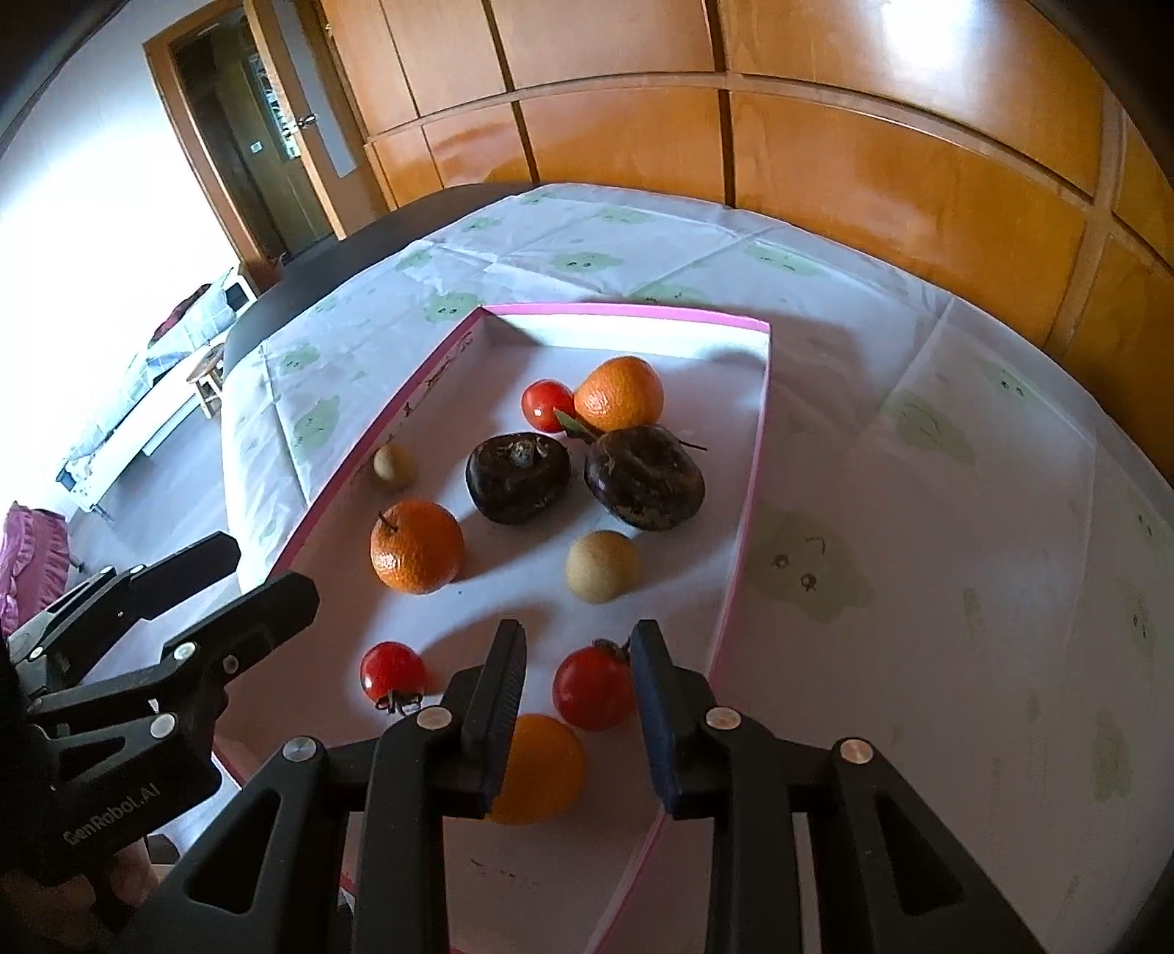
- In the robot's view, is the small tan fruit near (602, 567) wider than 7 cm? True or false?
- false
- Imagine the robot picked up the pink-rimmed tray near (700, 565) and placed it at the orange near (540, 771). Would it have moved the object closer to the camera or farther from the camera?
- closer
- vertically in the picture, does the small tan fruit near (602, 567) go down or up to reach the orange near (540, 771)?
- down
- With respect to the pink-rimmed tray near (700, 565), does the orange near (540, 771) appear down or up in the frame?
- down
